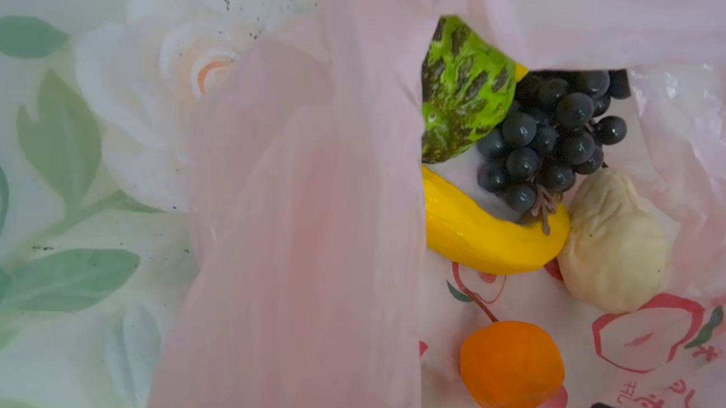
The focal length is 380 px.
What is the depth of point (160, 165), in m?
0.164
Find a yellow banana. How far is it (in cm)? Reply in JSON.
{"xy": [496, 246], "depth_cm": 22.1}
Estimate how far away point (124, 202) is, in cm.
15.7
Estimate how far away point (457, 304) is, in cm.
23.3
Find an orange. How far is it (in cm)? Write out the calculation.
Position in the image: (511, 358)
Edge pixels: (469, 391), (553, 341)
Size in pixels = sqrt((553 - 469)^2 + (391 - 341)^2) = 98 px
Actual size: about 5.3 cm
Depth = focal length * actual size / size in pixels = 380 * 5.3 / 98 = 20.6 cm
